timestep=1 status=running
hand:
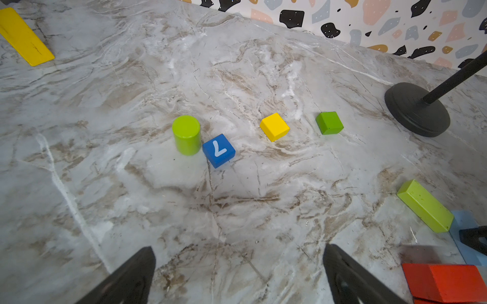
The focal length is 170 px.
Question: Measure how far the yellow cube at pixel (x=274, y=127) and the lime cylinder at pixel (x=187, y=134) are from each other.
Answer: Estimated: 119 mm.

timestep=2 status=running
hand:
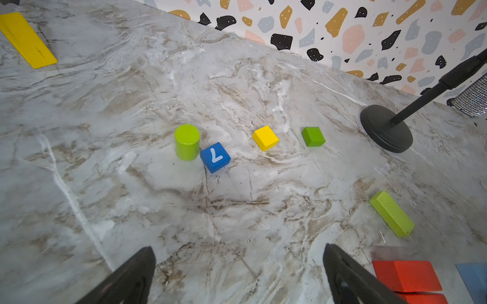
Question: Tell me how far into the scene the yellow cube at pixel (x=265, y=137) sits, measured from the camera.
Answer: The camera is 266 mm from the yellow cube at pixel (x=265, y=137).

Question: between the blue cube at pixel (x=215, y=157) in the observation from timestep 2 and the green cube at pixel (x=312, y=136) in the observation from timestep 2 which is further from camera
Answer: The green cube is the farther one.

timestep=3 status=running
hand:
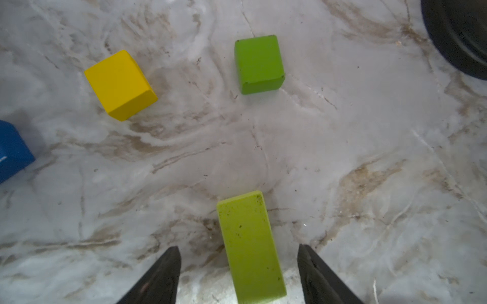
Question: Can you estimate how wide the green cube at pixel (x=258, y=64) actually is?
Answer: 31 mm or so.

